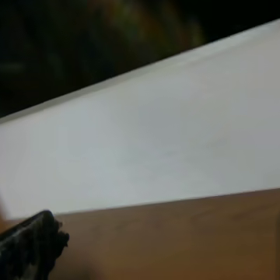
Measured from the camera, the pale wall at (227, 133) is 58.0 centimeters away.
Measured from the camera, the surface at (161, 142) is 66.6 centimeters away.
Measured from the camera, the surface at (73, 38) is 70.8 centimeters away.
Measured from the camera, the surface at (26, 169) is 95.3 centimeters away.
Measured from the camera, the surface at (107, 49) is 67.2 centimeters away.
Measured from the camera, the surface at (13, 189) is 102.4 centimeters away.
